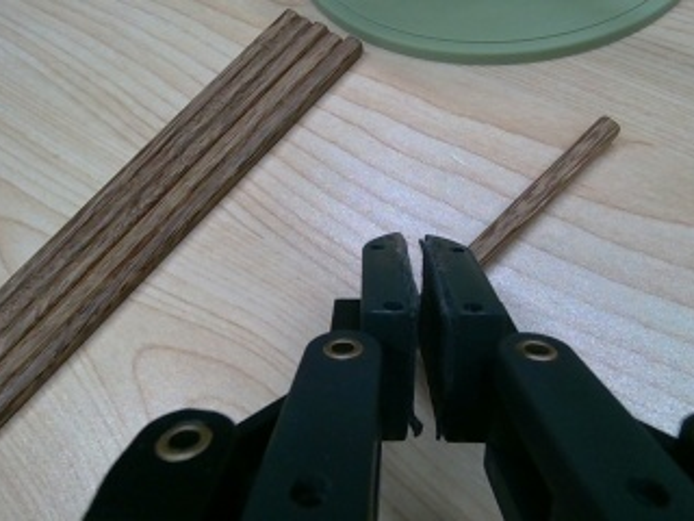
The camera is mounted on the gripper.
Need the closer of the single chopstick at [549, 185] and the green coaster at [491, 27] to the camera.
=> The single chopstick
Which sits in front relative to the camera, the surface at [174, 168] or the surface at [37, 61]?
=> The surface at [174, 168]
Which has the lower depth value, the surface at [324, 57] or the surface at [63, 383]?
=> The surface at [63, 383]
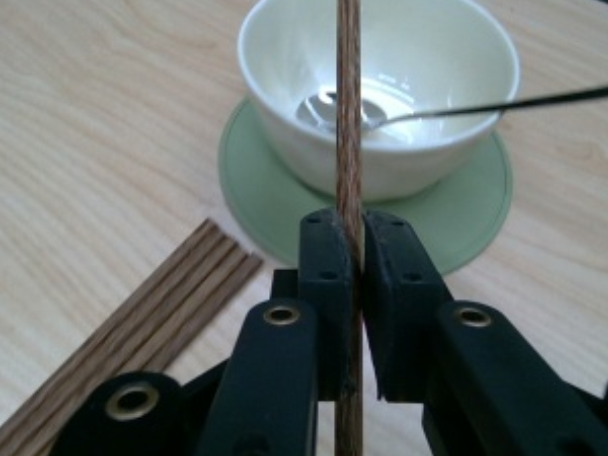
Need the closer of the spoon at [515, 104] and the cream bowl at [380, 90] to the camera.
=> The spoon
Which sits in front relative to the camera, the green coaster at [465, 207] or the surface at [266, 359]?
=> The surface at [266, 359]
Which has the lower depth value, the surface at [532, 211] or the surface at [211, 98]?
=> The surface at [532, 211]
